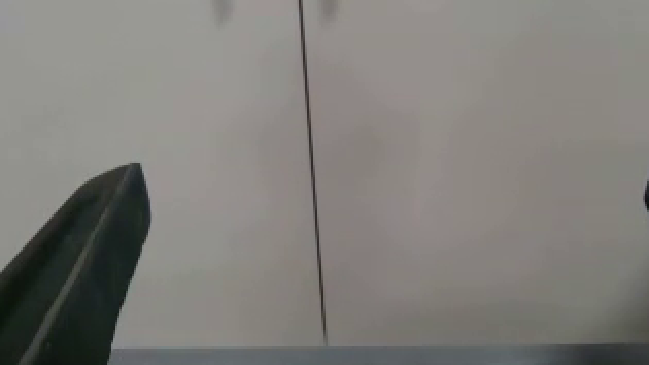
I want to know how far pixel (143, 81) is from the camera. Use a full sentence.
Measured from the camera, pixel (143, 81) is 0.584 m away.
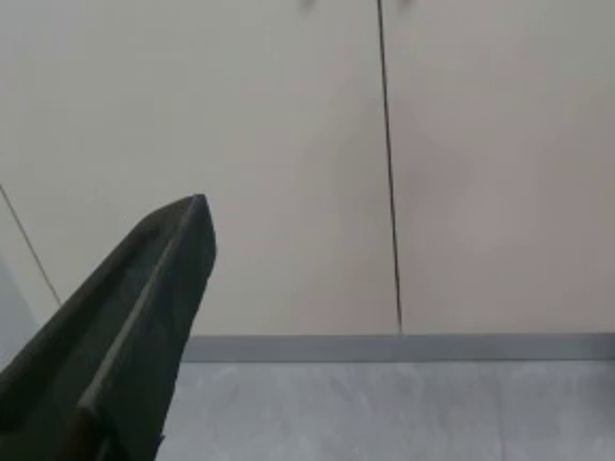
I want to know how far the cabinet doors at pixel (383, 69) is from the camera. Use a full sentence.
Measured from the camera, the cabinet doors at pixel (383, 69) is 0.642 m away.
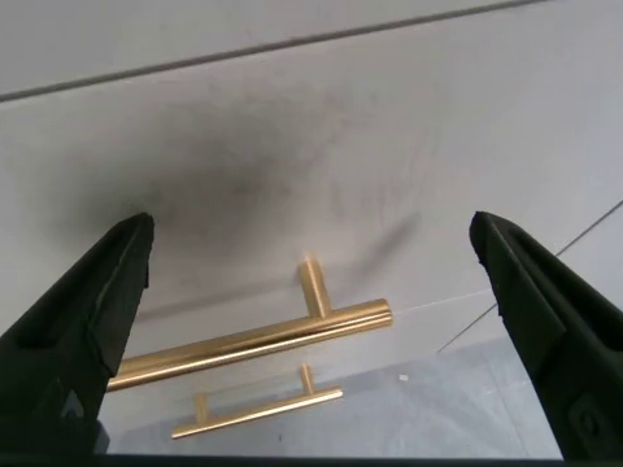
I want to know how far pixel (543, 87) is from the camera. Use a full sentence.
Measured from the camera, pixel (543, 87) is 0.128 m away.
